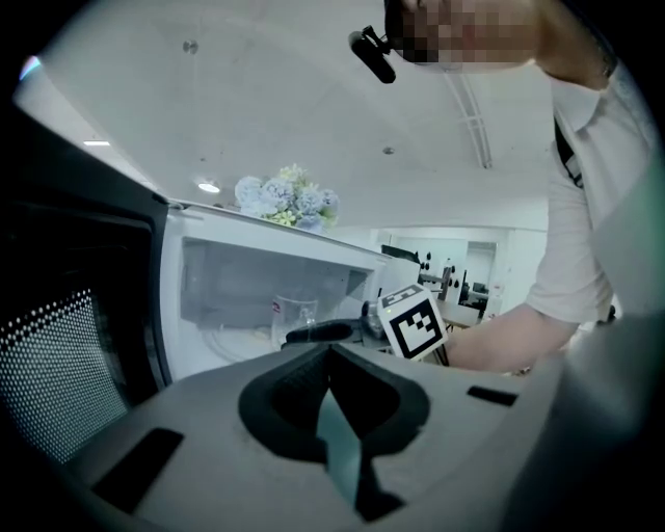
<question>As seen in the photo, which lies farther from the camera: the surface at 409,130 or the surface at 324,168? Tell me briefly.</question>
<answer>The surface at 324,168, I'd say.</answer>
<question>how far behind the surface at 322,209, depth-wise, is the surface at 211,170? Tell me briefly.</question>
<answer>Close to 3.49 m.</answer>
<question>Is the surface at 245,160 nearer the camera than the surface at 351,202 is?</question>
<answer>yep</answer>
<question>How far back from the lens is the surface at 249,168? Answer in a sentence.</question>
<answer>The surface at 249,168 sits about 4.01 m away.</answer>
